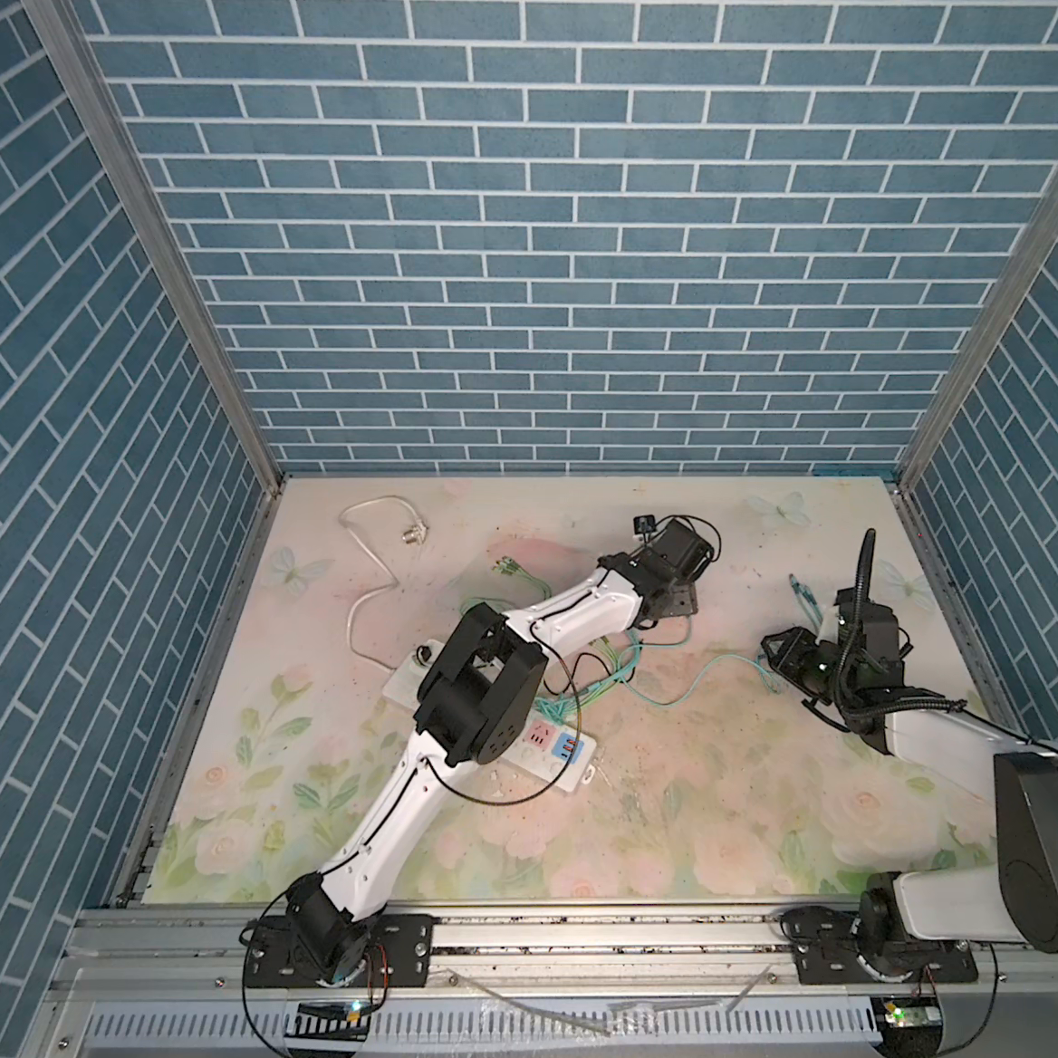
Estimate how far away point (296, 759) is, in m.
0.914
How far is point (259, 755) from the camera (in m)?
0.905
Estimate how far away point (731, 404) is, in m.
1.154
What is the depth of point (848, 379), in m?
1.115
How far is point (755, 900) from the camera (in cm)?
80.2
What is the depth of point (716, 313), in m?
1.021
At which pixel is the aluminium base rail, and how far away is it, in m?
(702, 980), 0.744 m
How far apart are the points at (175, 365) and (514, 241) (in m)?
0.532
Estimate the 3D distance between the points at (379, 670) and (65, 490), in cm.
44.3
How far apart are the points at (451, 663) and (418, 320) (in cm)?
61.4
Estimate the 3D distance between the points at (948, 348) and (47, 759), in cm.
135.0
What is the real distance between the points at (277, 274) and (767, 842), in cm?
102.9
